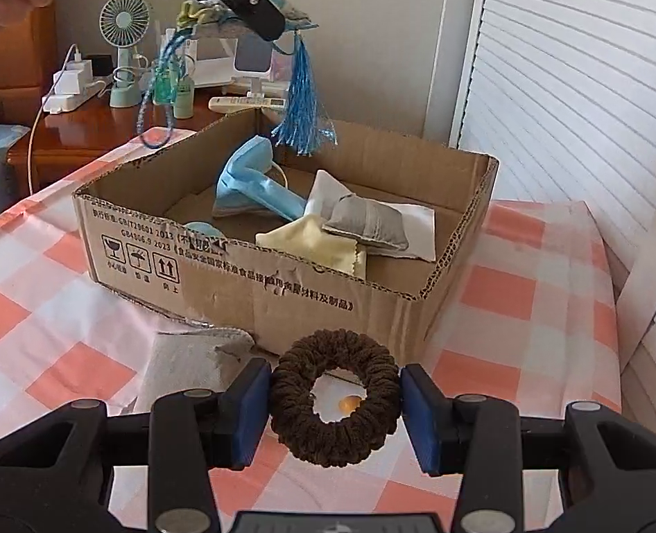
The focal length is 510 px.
Depth estimate for the point at 23,119, please. Answer in cm. Round it. Answer: I'd say 85 cm.
what is distance of the point at 27,192 to the camera
Answer in cm. Round it. Answer: About 74 cm from the camera.
Find any table. Give the pixel, then the depth in cm. Answer: 7,333, 32 cm
Distance of the grey pouch at 188,371 from the lens? Answer in cm. Round it. Answer: That's 28 cm.
Find the box and give the pixel. Answer: 285,287
